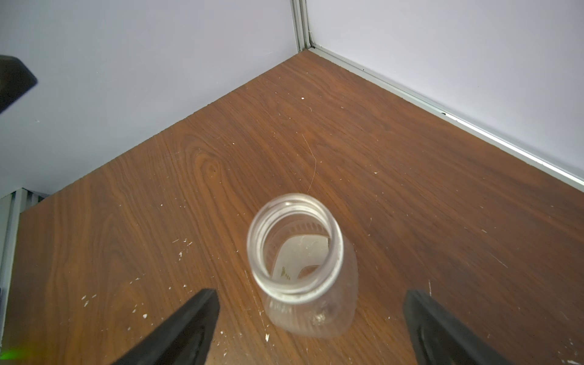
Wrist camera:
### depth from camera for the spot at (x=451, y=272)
24.6 cm

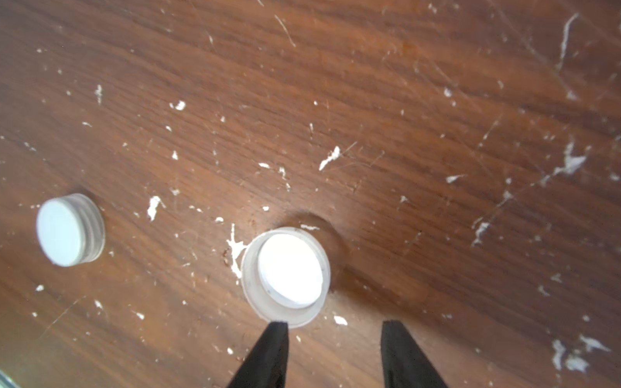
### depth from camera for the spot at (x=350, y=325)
12.3 cm

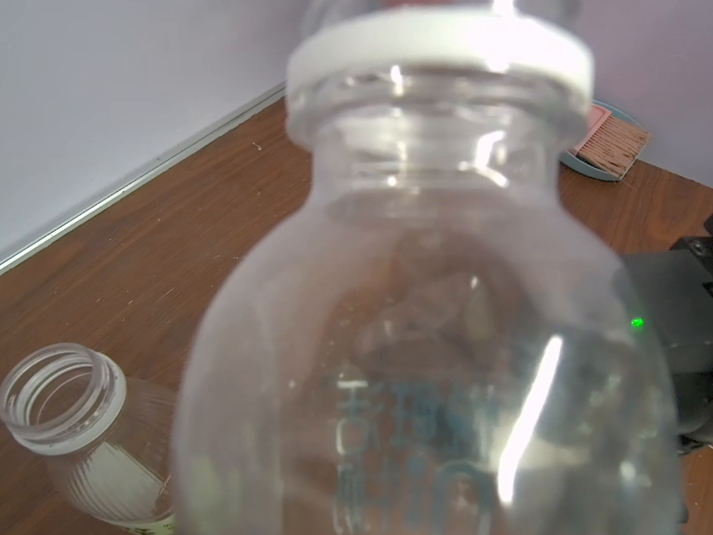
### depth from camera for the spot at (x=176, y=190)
54.8 cm

